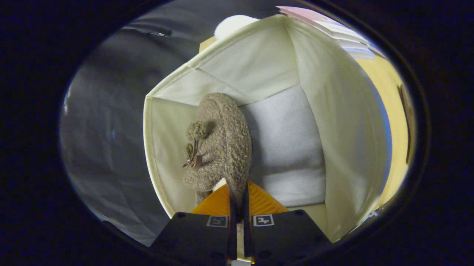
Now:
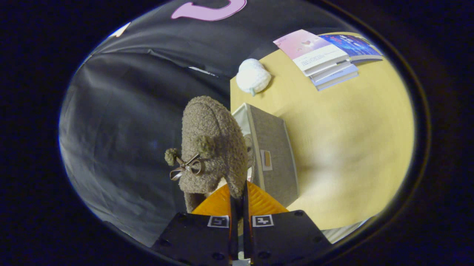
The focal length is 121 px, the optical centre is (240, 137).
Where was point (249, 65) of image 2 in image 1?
[237, 17]
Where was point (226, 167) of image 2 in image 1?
moved
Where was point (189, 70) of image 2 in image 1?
[149, 35]
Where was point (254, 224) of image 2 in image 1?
on the gripper
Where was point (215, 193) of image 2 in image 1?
moved
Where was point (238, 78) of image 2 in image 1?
[219, 28]
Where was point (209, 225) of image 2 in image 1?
on the gripper
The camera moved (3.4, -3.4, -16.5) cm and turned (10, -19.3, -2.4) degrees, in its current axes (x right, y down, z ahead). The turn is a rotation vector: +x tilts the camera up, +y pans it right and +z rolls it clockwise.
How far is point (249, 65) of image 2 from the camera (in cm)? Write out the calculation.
Match in image 1: (237, 17)
Lens distortion: too large to triangulate
Estimated depth ≈ 36.2 cm
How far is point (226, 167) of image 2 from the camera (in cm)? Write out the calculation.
Match in image 1: it moved, so can't triangulate
Estimated depth ≈ 11.0 cm
